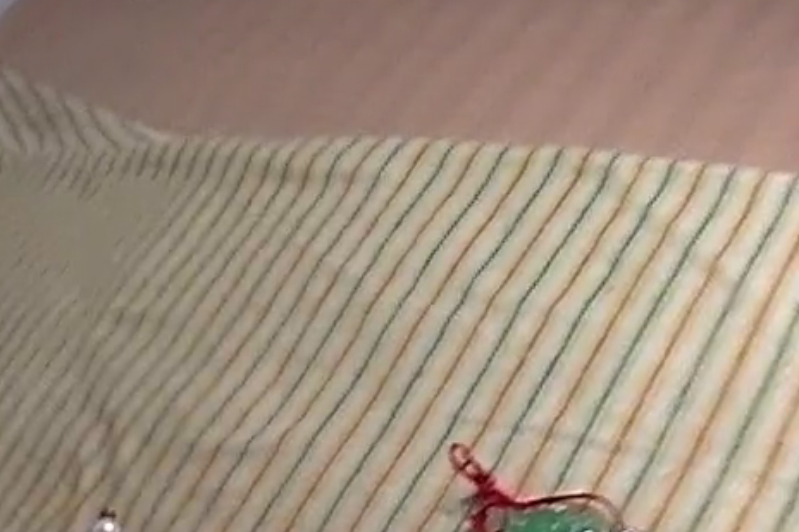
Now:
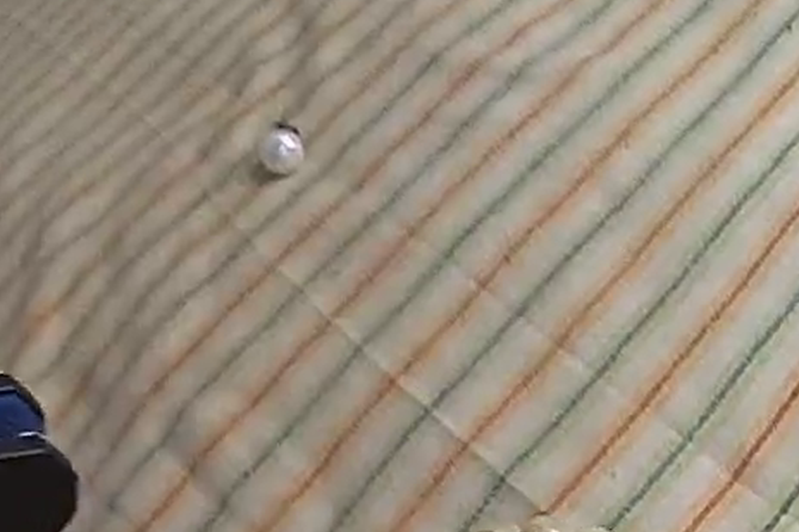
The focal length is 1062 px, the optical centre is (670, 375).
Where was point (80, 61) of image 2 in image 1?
out of view
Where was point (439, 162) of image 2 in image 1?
[202, 528]
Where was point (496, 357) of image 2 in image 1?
out of view
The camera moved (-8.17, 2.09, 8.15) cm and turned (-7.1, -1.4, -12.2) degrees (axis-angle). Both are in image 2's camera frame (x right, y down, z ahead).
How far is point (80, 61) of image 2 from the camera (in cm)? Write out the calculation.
In image 1: out of view, so can't triangulate
Depth by eye: about 21.9 cm
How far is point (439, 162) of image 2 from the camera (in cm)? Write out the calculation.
In image 1: (202, 528)
Lens distortion: too large to triangulate
Depth by eye: about 19.4 cm
